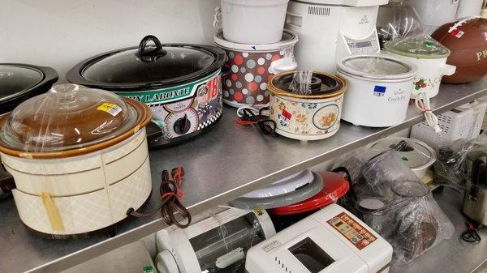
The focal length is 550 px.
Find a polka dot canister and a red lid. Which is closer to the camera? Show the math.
Polka dot canister: at (254, 68), depth: about 142.9 cm
Red lid: at (319, 199), depth: about 163.9 cm
Comparison: 142.9 < 163.9
Closer to the camera: polka dot canister
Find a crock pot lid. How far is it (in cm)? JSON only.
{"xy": [148, 63], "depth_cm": 129.6}
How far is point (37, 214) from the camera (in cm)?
102.2
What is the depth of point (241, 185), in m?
1.229
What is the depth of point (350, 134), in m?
1.416
